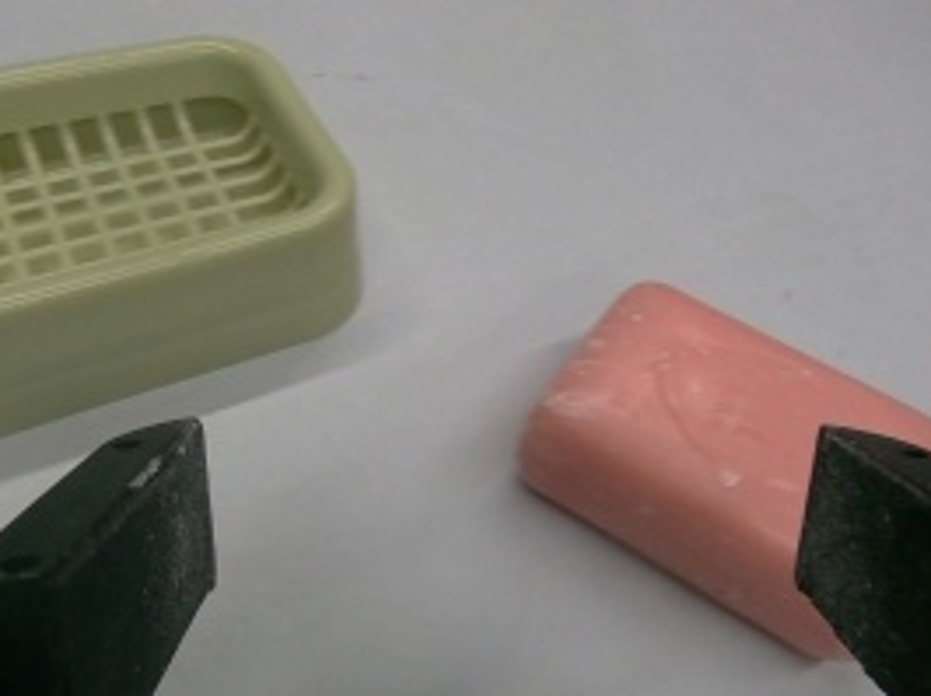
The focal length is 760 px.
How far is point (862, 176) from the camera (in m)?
0.249
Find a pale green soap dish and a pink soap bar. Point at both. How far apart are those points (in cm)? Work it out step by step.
Pale green soap dish: pixel (40, 351), depth ≈ 15.2 cm
Pink soap bar: pixel (705, 428), depth ≈ 14.3 cm
Gap across the image ≈ 13.1 cm
Depth gap = 15.2 − 14.3 = 0.9 cm
Straight-line distance = √(gap across the image² + depth gap²) = √(13.1² + 0.9²) = 13.1 cm
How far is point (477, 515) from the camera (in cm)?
16.2
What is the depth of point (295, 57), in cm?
25.8
